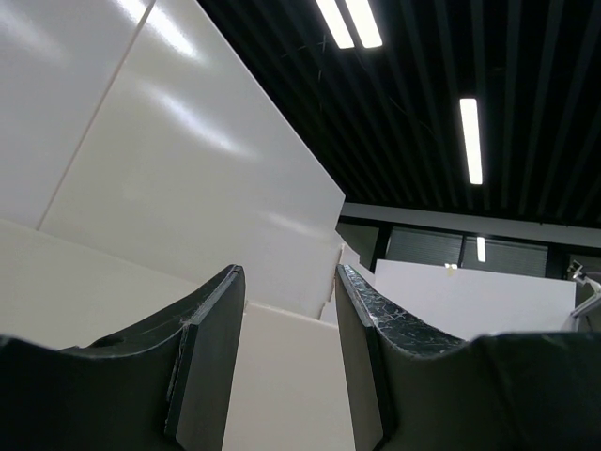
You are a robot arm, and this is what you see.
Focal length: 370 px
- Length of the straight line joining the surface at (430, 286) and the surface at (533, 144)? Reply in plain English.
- The estimated distance from the surface at (533, 144) to the surface at (430, 286) is 4.3 ft.
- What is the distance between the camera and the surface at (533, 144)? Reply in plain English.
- Judging by eye, the surface at (533, 144) is 8.3 ft from the camera.
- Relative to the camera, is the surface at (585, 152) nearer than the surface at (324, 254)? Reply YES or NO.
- NO
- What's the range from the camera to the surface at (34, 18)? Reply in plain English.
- Judging by eye, the surface at (34, 18) is 2.0 ft from the camera.
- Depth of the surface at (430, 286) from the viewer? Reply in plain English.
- The surface at (430, 286) has a depth from the camera of 7.1 ft.
